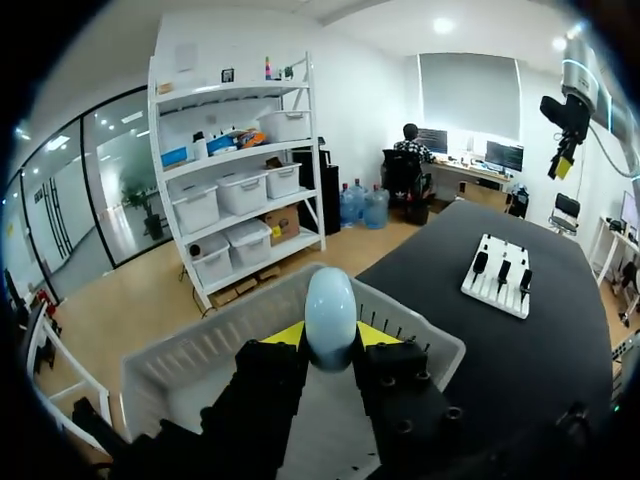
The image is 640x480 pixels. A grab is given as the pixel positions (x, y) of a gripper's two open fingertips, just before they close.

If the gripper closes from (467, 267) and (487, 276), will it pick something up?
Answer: Yes

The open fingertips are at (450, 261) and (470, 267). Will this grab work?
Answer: No

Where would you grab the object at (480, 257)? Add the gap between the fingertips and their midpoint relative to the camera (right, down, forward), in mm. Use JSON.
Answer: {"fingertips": [[468, 267], [487, 275]], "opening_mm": 48, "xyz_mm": [311, 58, 363]}

